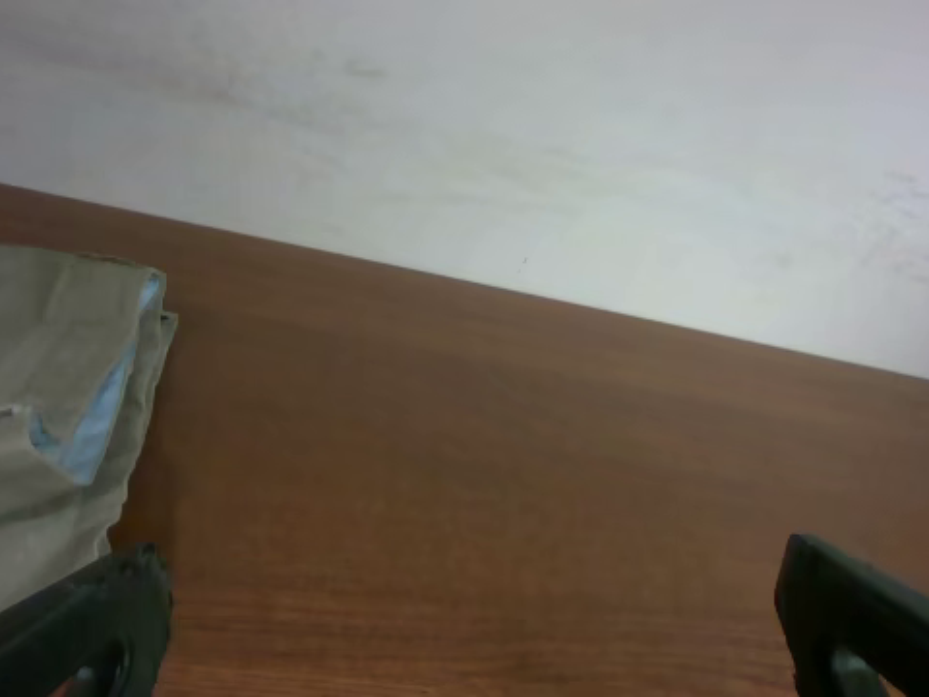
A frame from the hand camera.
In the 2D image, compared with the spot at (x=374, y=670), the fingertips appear higher.
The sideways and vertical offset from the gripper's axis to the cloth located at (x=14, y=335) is 25.3cm left and 7.0cm down.
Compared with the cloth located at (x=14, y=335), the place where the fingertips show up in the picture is lower.
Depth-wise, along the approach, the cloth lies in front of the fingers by 23.5cm.
